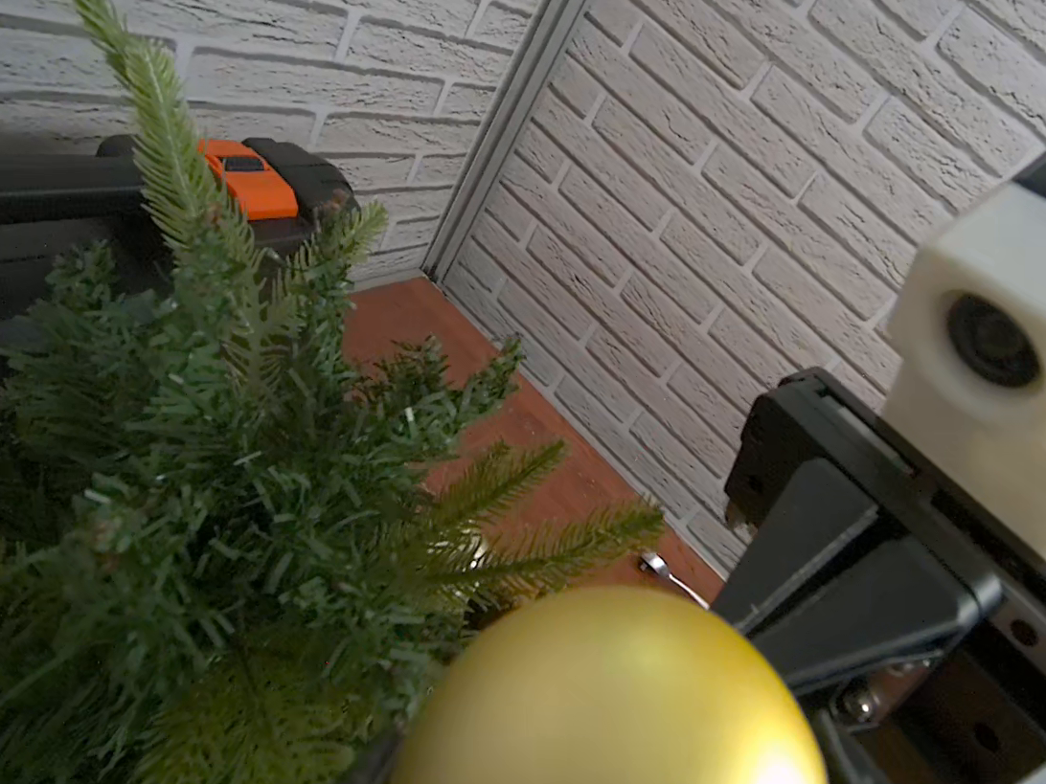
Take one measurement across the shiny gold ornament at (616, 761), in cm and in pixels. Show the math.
True size ≈ 5.3 cm
Endpoints: (397, 761), (822, 761)
Size in the image = 822 - 397 = 425 px
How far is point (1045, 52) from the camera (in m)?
0.606
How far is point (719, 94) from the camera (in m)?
0.742
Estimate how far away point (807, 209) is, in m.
0.735
